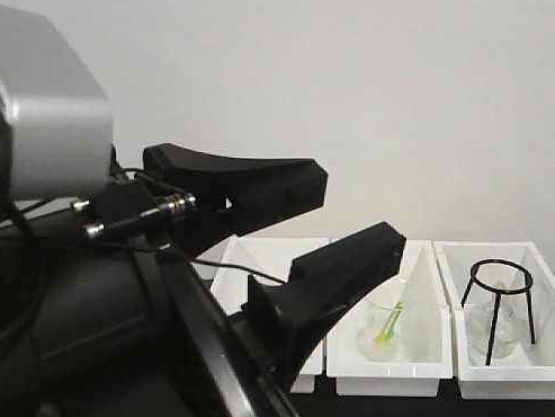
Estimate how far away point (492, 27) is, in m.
0.790
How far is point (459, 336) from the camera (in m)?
0.685
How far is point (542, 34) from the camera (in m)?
0.795
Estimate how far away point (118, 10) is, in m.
0.790
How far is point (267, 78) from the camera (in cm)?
82.2
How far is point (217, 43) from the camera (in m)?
0.802
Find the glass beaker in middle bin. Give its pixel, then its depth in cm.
(391, 344), 80.5 cm
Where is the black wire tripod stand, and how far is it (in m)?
(473, 280), 0.862 m
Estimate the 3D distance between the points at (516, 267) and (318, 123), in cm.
37.9
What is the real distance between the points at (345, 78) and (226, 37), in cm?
18.0
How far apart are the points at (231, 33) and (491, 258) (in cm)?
51.1
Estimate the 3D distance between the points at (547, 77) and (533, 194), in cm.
18.6
